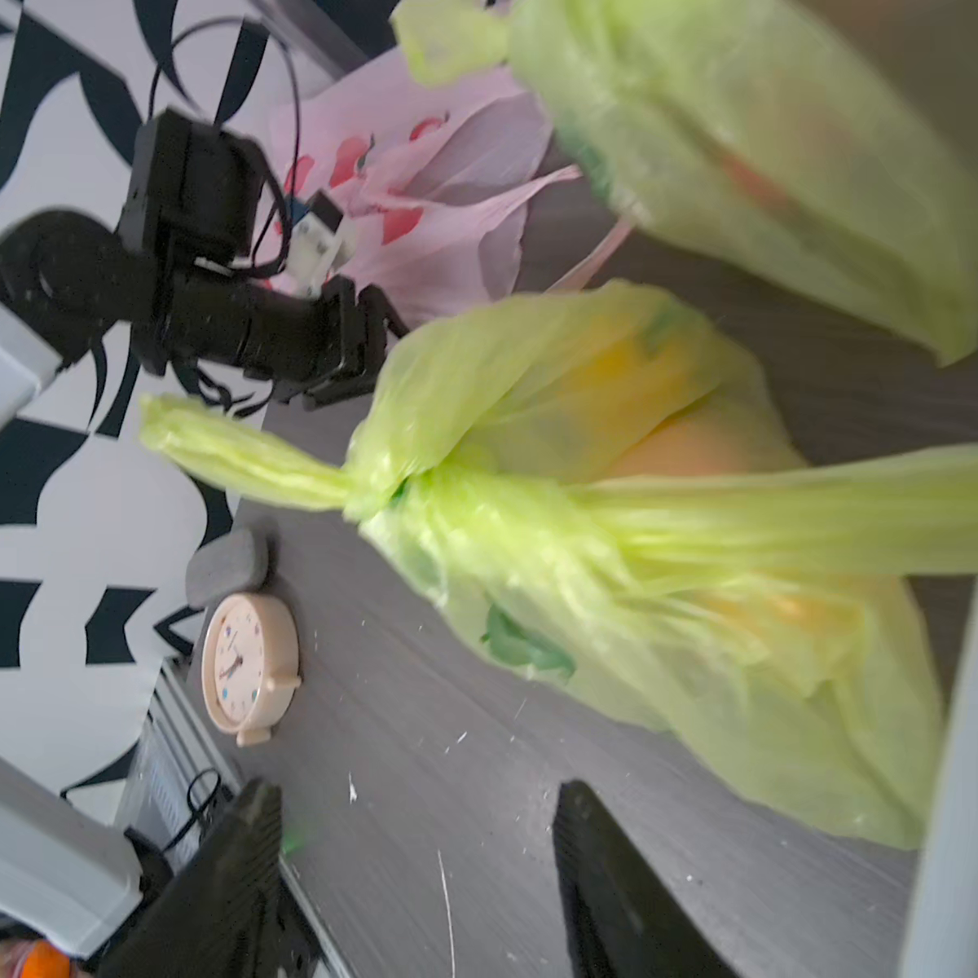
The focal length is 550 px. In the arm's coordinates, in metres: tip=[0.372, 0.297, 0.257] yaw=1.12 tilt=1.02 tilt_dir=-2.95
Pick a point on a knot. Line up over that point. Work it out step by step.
Knot: at (385, 487)
Spot straight below the gripper: (435, 805)
Offset right in the picture ≈ -0.069 m
Offset up in the picture ≈ 0.078 m
Picture right, in the arm's axes = (cos(yaw), sin(yaw)) = (cos(1.12), sin(1.12)) = (0.436, 0.900)
Picture up, in the arm's axes = (-sin(yaw), cos(yaw)) = (-0.900, 0.436)
Move = offset right × picture right + offset up × picture up = -0.069 × (0.436, 0.900) + 0.078 × (-0.900, 0.436) = (-0.100, -0.028) m
New position = tip + move = (0.372, 0.297) + (-0.100, -0.028) = (0.272, 0.269) m
Distance to move = √((-0.100)² + (-0.028)²) = 0.104 m
Lined up before moving (within 0.02 m)? 0.104 ≥ 0.02, so no
